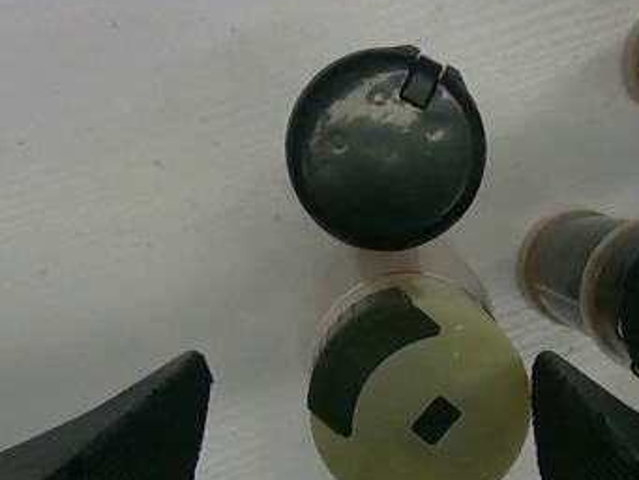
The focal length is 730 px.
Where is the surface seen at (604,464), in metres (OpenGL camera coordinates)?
(0.039, -0.031, -0.096)

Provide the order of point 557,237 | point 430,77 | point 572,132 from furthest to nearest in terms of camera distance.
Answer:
point 572,132
point 557,237
point 430,77

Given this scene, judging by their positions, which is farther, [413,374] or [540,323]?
[540,323]

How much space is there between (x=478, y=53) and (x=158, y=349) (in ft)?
0.49

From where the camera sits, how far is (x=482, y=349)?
0.15 meters

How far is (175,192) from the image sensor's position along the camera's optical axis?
256mm

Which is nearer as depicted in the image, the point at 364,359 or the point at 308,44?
the point at 364,359

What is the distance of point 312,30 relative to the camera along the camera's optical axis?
0.821 feet

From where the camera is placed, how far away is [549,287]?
0.21 meters

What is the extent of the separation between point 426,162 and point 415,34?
4.51 inches

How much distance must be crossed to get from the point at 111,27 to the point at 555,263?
164 millimetres

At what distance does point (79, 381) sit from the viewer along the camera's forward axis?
26.3cm

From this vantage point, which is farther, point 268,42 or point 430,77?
point 268,42

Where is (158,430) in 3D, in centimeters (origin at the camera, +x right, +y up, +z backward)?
(-2.6, -3.1, -12.2)

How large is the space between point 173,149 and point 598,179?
5.76 inches

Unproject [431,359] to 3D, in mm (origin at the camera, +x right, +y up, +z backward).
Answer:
(23, -24, -147)

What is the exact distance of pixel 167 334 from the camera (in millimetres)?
260

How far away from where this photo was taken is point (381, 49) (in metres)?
0.15

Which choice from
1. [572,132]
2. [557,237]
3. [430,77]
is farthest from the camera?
[572,132]

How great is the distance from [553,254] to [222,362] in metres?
0.12

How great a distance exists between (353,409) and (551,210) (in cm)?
13.2

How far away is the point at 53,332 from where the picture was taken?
10.32 inches

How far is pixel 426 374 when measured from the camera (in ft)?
0.48
